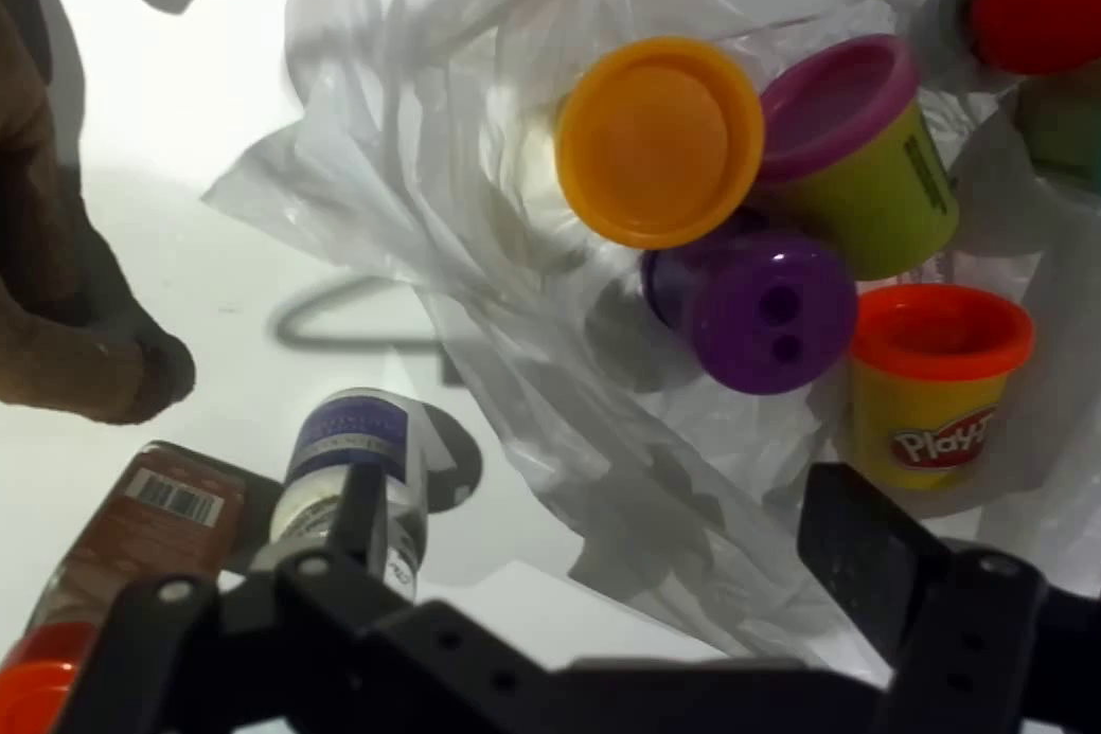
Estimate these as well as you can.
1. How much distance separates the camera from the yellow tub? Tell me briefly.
Along the camera's viewing axis, the yellow tub is 23.2 centimetres out.
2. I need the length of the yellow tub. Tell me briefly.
Based on the photo, the length of the yellow tub is estimated at 6.7 centimetres.
